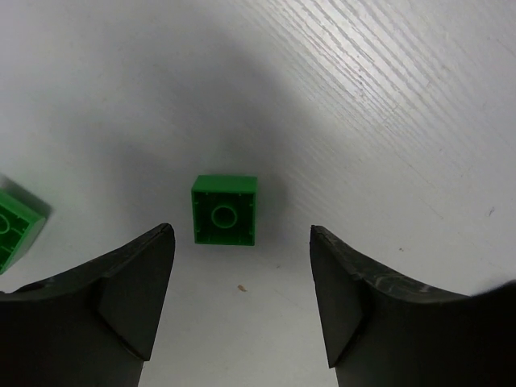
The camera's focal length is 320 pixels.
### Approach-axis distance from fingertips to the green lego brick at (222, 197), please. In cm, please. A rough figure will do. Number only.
2

